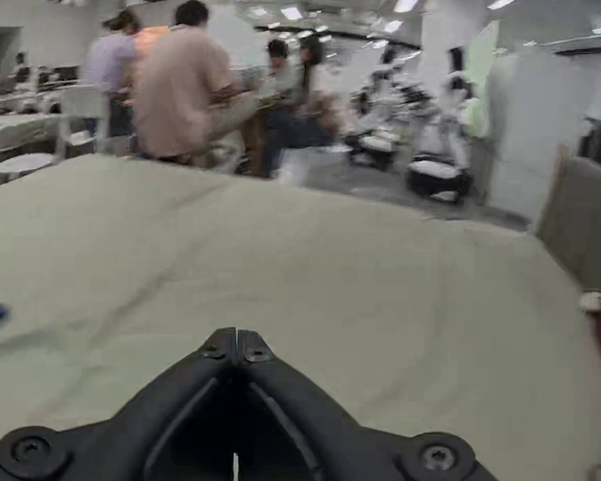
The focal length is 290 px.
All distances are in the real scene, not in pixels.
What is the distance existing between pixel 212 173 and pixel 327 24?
7732 mm

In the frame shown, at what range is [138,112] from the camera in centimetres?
121.2

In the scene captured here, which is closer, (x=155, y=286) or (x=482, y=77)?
(x=155, y=286)

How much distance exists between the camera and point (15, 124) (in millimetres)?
1153

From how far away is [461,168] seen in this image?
8.844 ft

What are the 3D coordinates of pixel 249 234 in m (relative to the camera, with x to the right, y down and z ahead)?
(-0.116, -0.014, 0.666)

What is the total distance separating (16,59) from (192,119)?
559.3 centimetres

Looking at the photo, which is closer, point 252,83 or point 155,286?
point 155,286

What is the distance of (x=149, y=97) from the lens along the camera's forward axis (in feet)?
3.797

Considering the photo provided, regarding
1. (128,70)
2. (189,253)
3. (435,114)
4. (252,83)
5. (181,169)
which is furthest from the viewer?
(435,114)

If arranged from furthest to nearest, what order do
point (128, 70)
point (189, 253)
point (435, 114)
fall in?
point (435, 114)
point (128, 70)
point (189, 253)

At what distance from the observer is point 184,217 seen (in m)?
0.684

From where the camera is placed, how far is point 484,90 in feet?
9.212

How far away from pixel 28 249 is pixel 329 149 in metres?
1.851

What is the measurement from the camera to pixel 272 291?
1.658 ft

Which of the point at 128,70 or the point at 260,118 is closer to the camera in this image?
the point at 128,70

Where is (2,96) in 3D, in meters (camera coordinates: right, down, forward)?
(-3.411, -1.606, 1.865)

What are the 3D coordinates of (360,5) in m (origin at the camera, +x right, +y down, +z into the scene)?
(1.919, -6.001, 6.017)

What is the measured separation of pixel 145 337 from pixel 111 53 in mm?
1674

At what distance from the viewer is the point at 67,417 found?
21.7 centimetres

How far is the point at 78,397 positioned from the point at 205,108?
137.9 centimetres

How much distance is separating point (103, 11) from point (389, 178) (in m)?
7.576

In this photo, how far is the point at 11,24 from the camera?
2733mm
